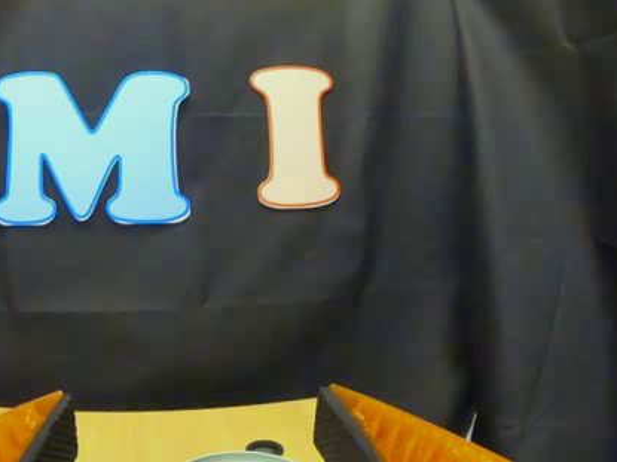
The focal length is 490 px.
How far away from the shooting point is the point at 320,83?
914 millimetres

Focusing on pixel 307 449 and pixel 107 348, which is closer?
pixel 307 449

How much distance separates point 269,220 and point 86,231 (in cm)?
33.7

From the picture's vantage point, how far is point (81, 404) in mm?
788

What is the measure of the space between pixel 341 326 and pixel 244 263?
0.812 feet

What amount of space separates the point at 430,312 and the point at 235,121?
55.1cm

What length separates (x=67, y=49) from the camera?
743mm

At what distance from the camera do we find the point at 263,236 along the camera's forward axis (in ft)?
2.916

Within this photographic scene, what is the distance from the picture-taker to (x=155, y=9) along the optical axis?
79.9 cm

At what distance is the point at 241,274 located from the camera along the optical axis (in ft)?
2.878

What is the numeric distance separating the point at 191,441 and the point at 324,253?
18.37 inches

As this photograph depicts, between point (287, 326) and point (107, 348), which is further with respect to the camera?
point (287, 326)

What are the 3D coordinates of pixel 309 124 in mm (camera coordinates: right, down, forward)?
(8, -233, 910)

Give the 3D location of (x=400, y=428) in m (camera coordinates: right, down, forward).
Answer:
(0.029, 0.063, 0.125)

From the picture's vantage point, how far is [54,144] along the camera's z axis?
75.0 centimetres

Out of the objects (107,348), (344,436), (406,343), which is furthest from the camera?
(406,343)

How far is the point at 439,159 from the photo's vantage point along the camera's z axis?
0.909 m

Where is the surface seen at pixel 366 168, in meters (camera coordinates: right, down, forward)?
(0.120, -0.139, 0.957)

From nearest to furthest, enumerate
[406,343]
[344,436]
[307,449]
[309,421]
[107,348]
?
[344,436]
[307,449]
[309,421]
[107,348]
[406,343]

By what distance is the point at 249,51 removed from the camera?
0.869 meters

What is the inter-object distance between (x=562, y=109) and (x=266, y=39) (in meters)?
0.586

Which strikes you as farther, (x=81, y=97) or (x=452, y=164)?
(x=452, y=164)

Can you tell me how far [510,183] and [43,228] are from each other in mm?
827
